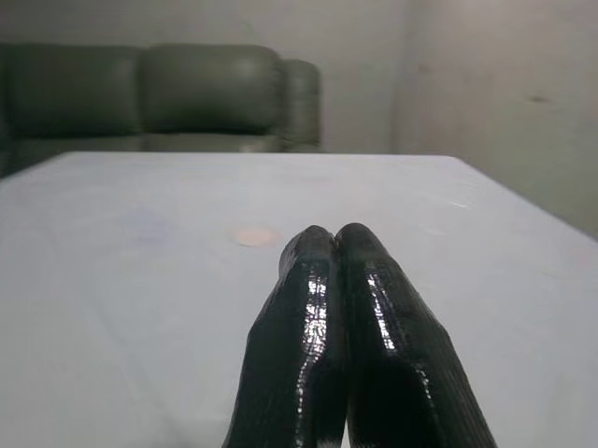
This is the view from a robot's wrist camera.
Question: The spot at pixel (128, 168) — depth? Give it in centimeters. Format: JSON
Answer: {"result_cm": 82.0}

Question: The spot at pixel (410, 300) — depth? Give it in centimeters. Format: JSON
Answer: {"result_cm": 6.7}

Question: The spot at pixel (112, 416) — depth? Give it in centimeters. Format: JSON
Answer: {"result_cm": 18.6}

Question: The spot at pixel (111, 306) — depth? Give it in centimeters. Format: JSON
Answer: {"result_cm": 27.3}

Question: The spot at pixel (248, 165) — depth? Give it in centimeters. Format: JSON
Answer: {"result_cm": 82.4}

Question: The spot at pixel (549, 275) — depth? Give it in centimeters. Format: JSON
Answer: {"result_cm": 32.7}

